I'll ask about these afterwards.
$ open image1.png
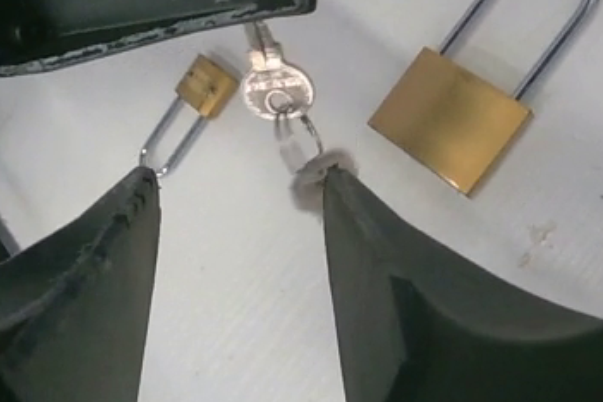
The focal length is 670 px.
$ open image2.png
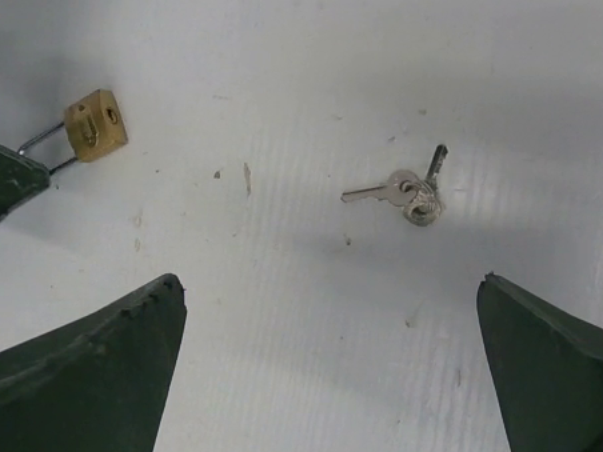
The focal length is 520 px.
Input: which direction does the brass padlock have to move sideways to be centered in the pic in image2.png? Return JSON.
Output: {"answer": "right"}
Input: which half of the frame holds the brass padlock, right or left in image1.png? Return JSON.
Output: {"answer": "right"}
